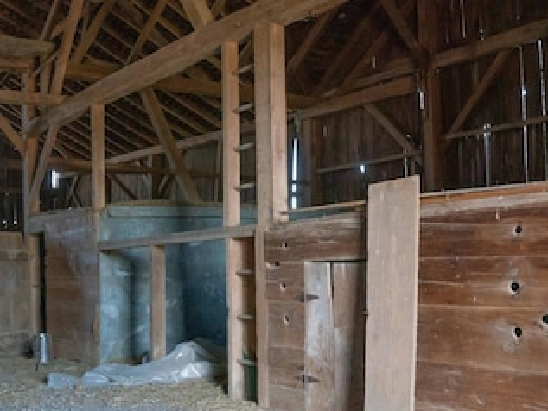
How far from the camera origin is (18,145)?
408 inches

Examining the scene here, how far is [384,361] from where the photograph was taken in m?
4.68

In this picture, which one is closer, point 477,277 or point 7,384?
point 477,277

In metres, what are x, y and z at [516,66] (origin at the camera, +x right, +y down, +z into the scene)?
(2.80, -1.61, 9.18)

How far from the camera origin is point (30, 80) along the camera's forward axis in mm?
10197

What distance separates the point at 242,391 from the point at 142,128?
8.37m

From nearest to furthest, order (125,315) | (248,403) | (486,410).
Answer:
(486,410) → (248,403) → (125,315)

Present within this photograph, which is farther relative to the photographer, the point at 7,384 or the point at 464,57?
the point at 464,57

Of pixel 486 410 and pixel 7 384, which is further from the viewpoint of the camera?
pixel 7 384

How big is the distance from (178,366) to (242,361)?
48.3 inches

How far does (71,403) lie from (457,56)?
6.38 m

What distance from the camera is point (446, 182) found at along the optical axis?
9.67m

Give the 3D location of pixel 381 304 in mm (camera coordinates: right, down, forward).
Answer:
(680, 644, 4765)

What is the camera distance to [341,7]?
1032 centimetres

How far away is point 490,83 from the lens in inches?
369

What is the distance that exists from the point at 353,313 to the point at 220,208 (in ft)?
14.5

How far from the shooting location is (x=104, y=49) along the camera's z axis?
35.1ft

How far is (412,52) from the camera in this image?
9920 millimetres

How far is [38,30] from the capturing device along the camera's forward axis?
33.2 ft

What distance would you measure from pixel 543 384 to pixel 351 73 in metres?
7.36

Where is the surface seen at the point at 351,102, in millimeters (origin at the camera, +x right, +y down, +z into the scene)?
(1077, -1445, 10776)

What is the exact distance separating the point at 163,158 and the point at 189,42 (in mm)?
7246

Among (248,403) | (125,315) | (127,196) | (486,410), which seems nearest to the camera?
(486,410)
